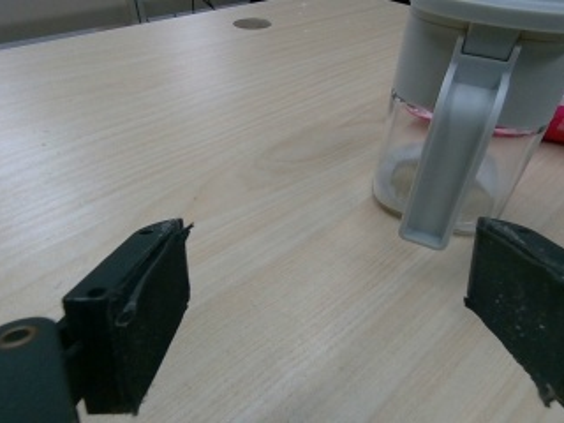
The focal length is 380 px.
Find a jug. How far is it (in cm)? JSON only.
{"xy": [490, 57], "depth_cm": 14.1}
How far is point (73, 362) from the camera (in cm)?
6.1
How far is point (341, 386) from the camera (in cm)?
14.4
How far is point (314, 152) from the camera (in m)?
0.264
